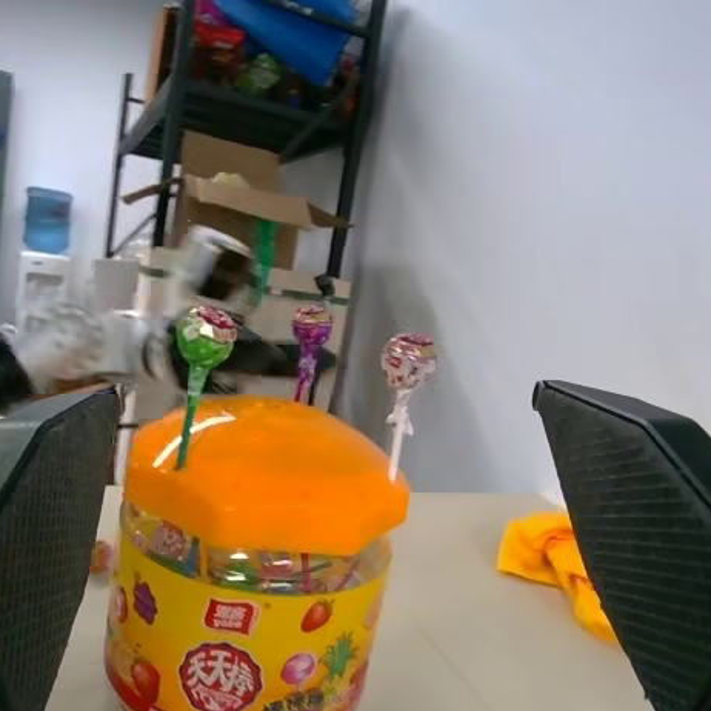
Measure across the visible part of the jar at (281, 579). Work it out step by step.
Physical span ~ 14.0 cm
Edge pixels: (116, 558), (382, 592)
Span in the image = sqrt((382 - 116)**2 + (592 - 558)**2) = 268 px
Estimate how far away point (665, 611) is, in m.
0.068
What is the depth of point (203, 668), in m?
0.290
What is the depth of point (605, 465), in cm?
8.1
